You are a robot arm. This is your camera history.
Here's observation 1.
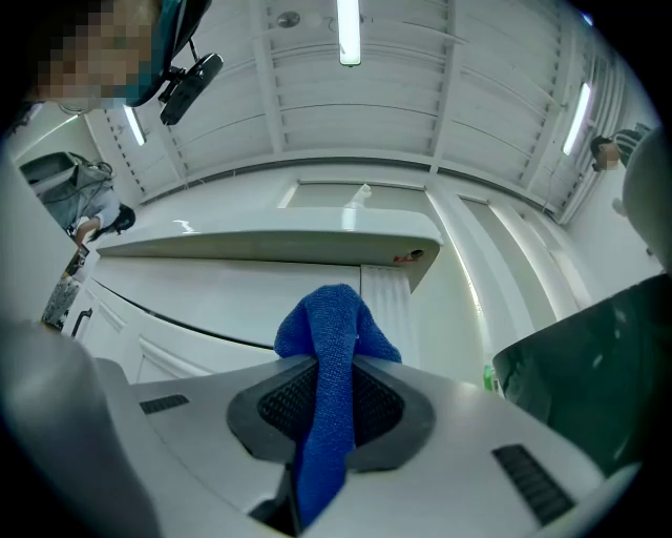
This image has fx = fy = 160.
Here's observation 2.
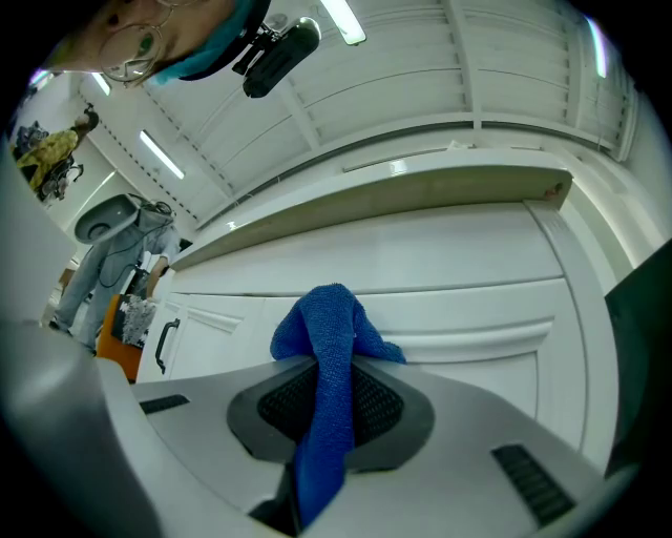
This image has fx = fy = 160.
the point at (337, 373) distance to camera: 84 millimetres
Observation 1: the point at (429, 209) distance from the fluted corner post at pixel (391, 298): 1730 millimetres
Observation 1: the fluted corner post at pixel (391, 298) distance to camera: 146 millimetres
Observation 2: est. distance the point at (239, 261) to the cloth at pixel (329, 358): 251 millimetres
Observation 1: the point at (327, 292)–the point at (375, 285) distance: 67 millimetres
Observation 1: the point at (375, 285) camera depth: 155 millimetres
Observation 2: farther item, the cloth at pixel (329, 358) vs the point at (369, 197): The point at (369, 197)
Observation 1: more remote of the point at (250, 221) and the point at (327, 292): The point at (250, 221)
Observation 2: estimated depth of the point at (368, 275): 139 millimetres
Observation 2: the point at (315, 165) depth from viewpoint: 1935 millimetres
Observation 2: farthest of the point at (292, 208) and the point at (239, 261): The point at (239, 261)
